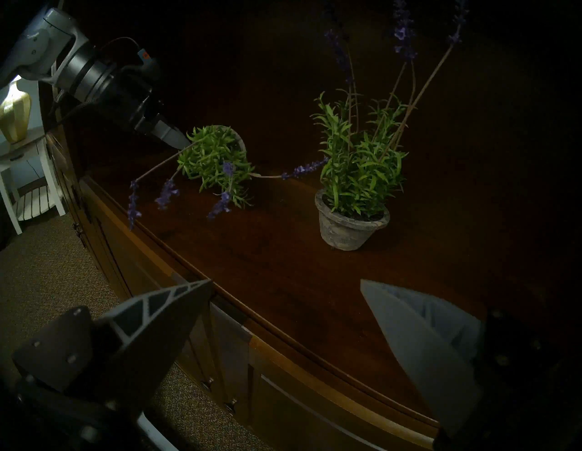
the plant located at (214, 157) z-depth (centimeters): 31.9
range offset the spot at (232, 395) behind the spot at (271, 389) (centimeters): 12.6
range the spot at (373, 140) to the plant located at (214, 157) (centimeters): 21.9
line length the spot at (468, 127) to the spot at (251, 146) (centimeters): 40.1
